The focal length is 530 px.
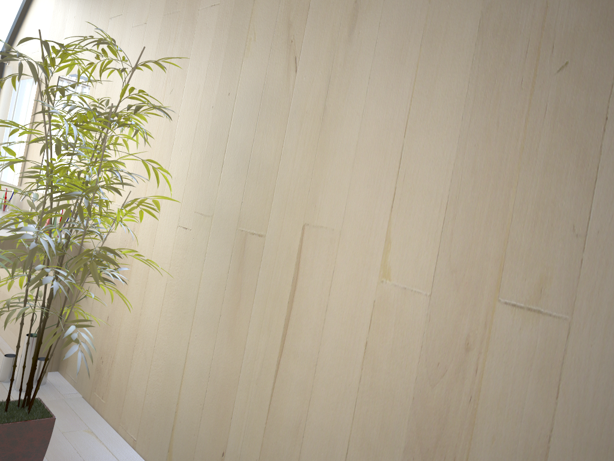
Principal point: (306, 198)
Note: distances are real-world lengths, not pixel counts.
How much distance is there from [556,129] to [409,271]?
0.54 m

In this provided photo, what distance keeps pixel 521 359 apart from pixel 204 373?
1310mm

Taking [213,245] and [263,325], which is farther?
[213,245]

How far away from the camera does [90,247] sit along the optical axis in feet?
10.1

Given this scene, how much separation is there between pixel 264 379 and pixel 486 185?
1.04m

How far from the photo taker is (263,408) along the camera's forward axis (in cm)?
186

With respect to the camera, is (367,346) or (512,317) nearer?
(512,317)

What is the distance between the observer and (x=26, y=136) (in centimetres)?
418

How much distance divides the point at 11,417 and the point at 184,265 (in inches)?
33.4

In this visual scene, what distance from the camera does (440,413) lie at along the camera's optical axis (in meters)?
1.39

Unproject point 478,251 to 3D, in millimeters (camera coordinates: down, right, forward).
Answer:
(138, 446, 1377)

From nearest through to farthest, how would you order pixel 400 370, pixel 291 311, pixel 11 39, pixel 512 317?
1. pixel 512 317
2. pixel 400 370
3. pixel 291 311
4. pixel 11 39

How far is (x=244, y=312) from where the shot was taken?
2009 millimetres

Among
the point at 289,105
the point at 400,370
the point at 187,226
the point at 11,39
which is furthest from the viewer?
the point at 11,39

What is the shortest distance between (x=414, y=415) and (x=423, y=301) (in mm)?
307

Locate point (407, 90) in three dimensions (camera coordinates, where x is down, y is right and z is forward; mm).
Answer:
(-330, 306, 1619)

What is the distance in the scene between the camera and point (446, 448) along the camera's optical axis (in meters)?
1.36

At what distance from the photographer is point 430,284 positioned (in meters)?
1.46

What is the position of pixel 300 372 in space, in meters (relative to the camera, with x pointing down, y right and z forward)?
(0.58, -0.02, 1.76)

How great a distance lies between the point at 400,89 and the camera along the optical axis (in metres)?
1.64

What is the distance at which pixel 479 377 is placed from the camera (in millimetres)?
1326

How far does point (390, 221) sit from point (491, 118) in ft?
1.36

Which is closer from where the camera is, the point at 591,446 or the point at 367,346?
the point at 591,446
